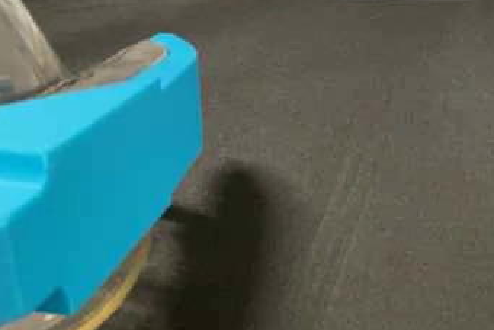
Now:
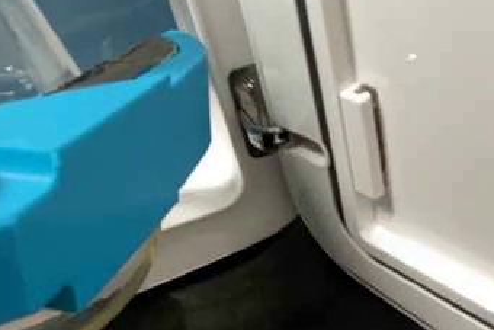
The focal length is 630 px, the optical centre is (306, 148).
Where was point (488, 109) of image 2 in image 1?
out of view
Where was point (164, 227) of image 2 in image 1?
out of view
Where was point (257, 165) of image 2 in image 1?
out of view
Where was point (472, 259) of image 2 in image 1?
out of view
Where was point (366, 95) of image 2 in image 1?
out of view
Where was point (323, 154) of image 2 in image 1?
out of view
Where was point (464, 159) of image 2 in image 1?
out of view
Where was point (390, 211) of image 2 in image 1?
out of view
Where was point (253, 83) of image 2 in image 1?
out of view
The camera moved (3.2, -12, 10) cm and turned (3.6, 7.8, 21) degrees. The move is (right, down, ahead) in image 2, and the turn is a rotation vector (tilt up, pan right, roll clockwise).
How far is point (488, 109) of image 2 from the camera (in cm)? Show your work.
In image 1: out of view, so can't triangulate
Depth by eye ≈ 13.7 cm
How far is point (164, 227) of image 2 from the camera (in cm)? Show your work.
In image 1: out of view, so can't triangulate
Depth by eye ≈ 22.5 cm
